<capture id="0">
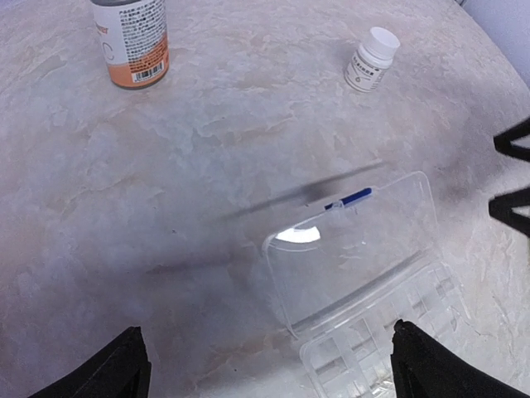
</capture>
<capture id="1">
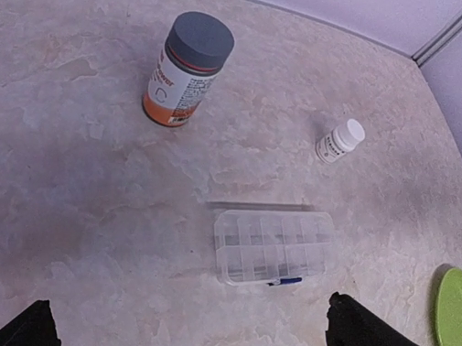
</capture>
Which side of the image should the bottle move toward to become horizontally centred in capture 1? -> left
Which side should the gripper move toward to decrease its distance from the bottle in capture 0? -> right
